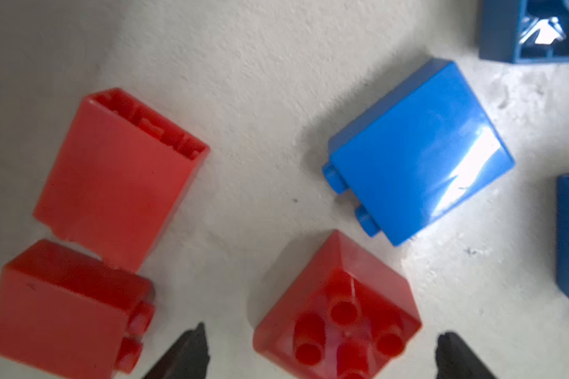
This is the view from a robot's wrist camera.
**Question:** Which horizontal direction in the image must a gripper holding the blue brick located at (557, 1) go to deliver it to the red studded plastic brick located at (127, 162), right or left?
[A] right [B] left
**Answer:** [B]

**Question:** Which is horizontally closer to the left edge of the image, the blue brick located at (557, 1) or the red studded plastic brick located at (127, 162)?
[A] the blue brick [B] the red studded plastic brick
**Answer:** [B]

